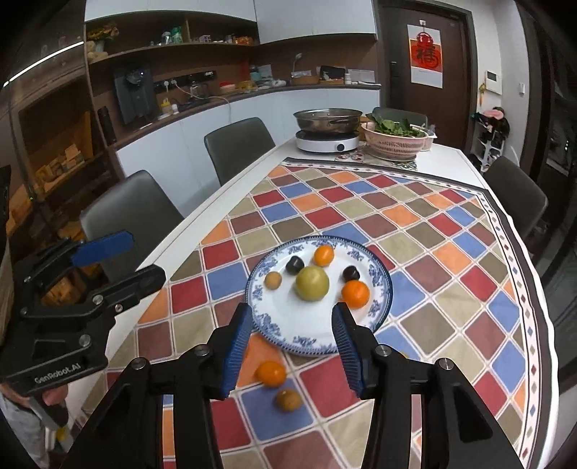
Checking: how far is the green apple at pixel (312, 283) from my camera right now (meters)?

0.295 m.

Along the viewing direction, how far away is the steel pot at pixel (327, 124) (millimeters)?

663 mm.

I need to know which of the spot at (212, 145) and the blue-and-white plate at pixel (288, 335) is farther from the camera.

The spot at (212, 145).

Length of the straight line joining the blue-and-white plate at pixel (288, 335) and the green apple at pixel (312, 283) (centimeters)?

7.6 cm.

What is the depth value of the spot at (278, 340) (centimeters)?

26.3 cm.

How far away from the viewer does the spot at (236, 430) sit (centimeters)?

18.7 cm.

